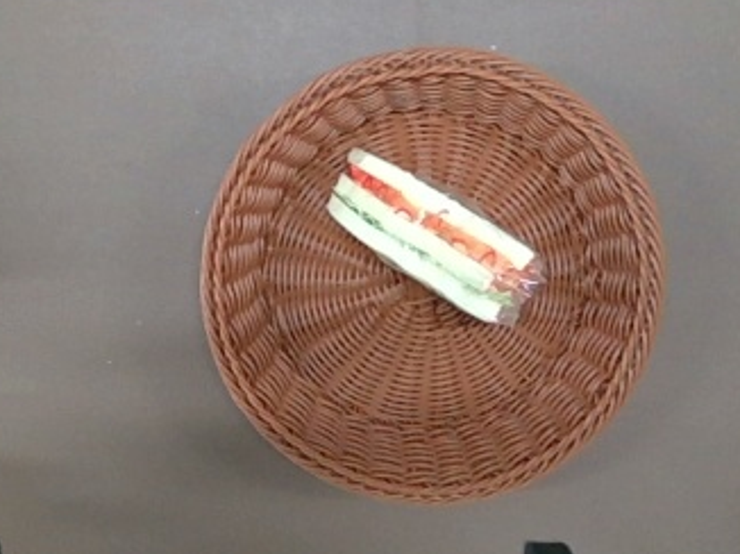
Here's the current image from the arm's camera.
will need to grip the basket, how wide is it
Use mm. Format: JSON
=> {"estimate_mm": 292}
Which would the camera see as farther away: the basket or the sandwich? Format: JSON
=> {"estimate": "basket"}
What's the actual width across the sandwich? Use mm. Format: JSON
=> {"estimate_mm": 50}
